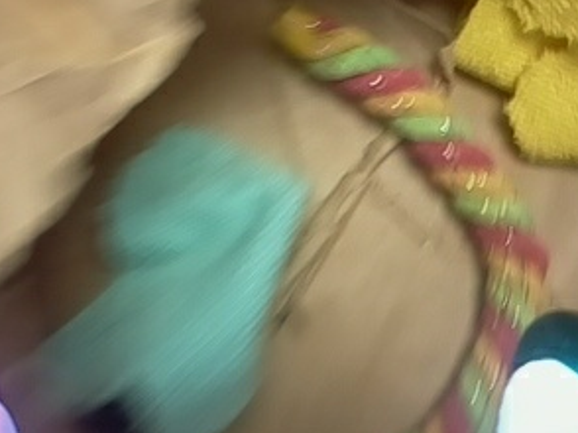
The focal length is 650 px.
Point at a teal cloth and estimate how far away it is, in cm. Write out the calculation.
Pixel: (185, 282)
Endpoints: (125, 417), (247, 150)
Apparent size = sqrt((247 - 125)^2 + (417 - 150)^2) = 294 px
Actual size: about 7.9 cm
Distance = focal length * actual size / apparent size = 650 * 7.9 / 294 = 17.5 cm
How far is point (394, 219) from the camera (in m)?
0.207
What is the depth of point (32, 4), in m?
0.122
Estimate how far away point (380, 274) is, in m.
0.204
